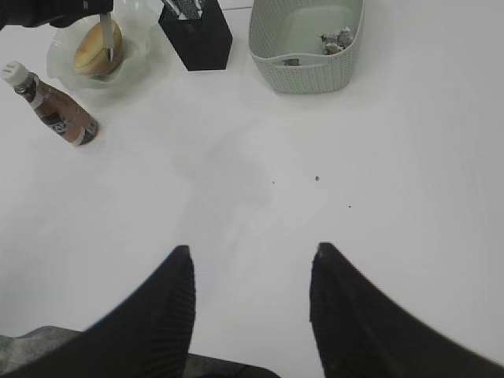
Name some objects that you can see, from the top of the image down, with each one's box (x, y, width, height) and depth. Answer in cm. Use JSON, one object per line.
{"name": "green plastic basket", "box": [249, 0, 116, 94], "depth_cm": 64.4}
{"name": "black utensil holder", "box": [158, 0, 74, 71], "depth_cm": 60.6}
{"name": "clear glass bowl", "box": [47, 0, 122, 92], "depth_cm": 75.0}
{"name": "bread bun", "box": [73, 20, 49, 56], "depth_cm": 67.4}
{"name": "crumpled plastic wrapper", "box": [321, 27, 33, 28], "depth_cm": 59.0}
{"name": "brown sauce bottle", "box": [2, 61, 97, 85], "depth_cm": 58.4}

